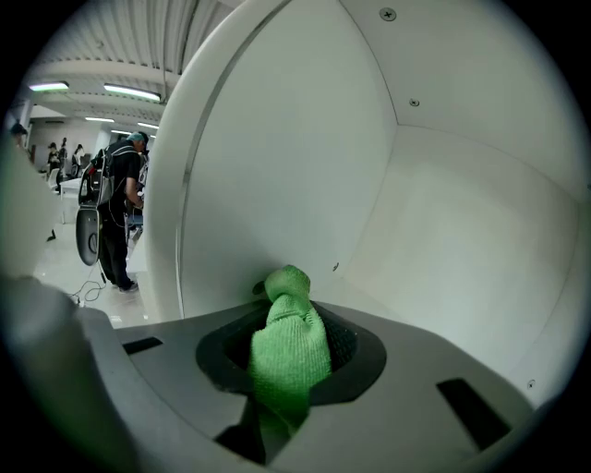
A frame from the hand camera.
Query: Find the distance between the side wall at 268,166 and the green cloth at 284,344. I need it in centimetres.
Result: ~9.6 cm
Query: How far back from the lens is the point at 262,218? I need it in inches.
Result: Estimated at 3.4 in.
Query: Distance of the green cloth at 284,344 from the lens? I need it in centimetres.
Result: The depth is 6.0 cm.
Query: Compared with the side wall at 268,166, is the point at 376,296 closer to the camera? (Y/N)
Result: N.
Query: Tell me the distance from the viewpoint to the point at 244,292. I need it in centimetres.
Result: About 10.3 cm from the camera.
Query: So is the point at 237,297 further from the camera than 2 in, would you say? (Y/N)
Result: Y.
